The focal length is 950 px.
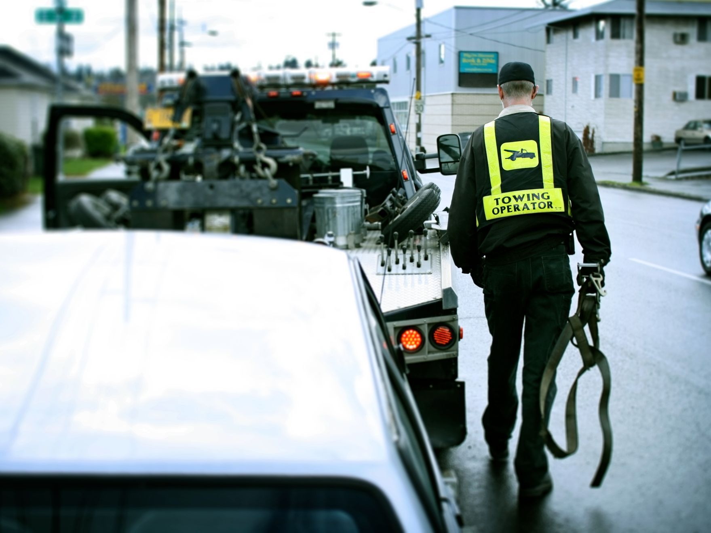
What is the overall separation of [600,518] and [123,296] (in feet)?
9.54

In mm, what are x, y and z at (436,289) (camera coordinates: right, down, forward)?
(403, 113, 4754)

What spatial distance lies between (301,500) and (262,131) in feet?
17.0

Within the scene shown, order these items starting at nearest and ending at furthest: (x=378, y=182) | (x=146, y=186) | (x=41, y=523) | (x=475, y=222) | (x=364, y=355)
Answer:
(x=41, y=523) → (x=364, y=355) → (x=146, y=186) → (x=475, y=222) → (x=378, y=182)

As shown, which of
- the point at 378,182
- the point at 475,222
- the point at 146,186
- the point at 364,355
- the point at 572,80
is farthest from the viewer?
the point at 378,182

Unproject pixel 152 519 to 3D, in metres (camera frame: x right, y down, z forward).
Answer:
(-0.38, 0.48, 1.80)

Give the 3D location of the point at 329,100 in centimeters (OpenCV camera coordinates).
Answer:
(-20, -127, 730)

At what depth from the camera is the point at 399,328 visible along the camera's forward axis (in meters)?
4.64

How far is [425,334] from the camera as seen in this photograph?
15.3 feet

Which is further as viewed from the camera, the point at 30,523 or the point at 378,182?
the point at 378,182

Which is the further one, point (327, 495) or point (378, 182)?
point (378, 182)

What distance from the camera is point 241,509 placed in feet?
5.93

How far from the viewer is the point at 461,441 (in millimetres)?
4422

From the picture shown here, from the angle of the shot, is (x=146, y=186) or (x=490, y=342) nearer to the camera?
(x=146, y=186)

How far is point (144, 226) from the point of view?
3998mm

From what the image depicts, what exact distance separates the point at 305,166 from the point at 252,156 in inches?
86.5

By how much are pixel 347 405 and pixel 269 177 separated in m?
2.40

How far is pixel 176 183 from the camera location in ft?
13.1

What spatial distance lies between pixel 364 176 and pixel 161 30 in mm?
5606

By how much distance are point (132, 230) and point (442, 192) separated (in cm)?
372

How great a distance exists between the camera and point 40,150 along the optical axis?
1702cm

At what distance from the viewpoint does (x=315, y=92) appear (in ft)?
23.9

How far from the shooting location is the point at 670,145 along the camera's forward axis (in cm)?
1095
